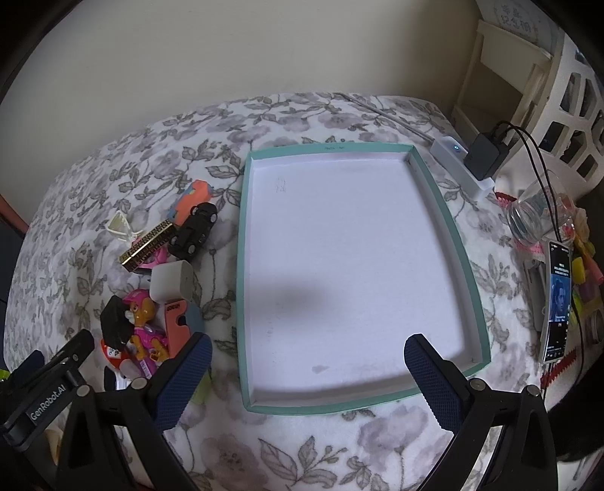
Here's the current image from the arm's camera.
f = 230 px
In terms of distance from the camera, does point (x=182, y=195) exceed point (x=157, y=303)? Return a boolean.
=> True
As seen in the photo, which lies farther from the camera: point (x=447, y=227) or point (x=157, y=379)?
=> Point (x=447, y=227).
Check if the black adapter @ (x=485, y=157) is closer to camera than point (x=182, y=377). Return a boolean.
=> False
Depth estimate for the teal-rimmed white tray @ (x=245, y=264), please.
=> 22.1 cm.
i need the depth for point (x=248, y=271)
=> 23.1 cm.
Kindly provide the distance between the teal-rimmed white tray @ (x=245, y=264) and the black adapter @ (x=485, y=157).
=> 33.4 cm.
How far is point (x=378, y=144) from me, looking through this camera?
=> 27.6 cm.
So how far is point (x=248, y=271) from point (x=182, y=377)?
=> 16.0 cm.
